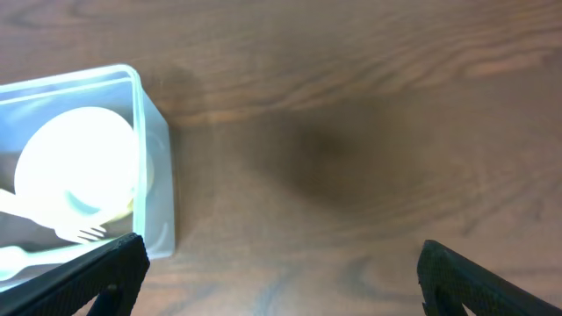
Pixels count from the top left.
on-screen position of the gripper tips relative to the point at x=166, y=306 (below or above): above
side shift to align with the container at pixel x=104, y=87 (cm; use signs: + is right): -17.1
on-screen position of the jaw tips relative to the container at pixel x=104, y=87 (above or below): below
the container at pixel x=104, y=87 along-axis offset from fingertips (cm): 20.5
